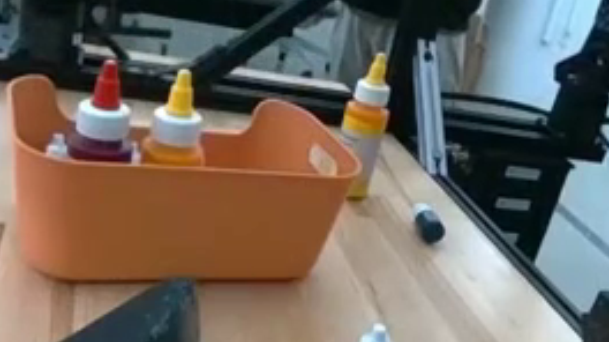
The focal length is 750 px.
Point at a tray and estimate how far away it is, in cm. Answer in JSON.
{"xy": [176, 199], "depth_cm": 42.2}
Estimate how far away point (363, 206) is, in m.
0.605
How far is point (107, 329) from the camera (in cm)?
8.4
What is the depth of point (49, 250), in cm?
41.5
